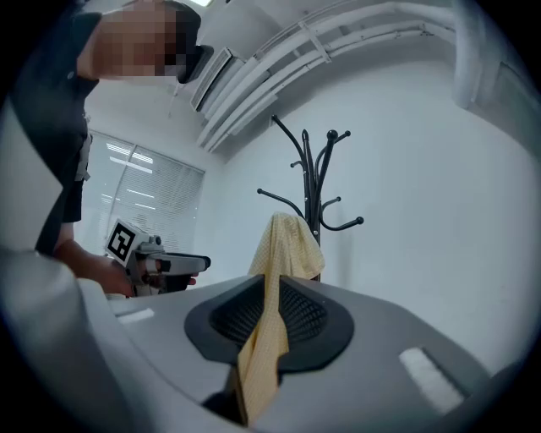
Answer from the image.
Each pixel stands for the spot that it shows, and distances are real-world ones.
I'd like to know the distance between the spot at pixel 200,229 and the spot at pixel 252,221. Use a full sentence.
The distance from the spot at pixel 200,229 to the spot at pixel 252,221 is 87.6 cm.

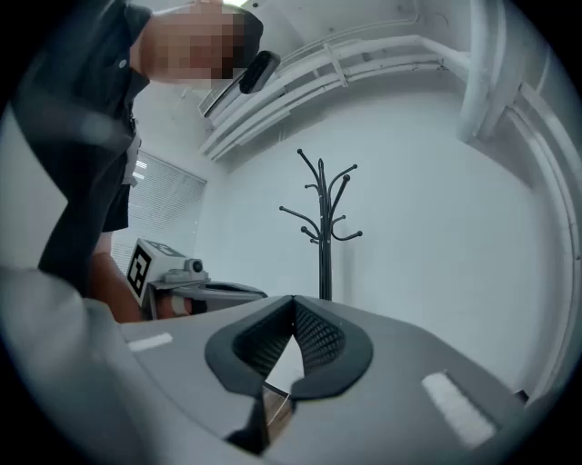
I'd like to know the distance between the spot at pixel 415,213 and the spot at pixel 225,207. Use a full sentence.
The distance from the spot at pixel 415,213 to the spot at pixel 225,207 is 204.0 cm.

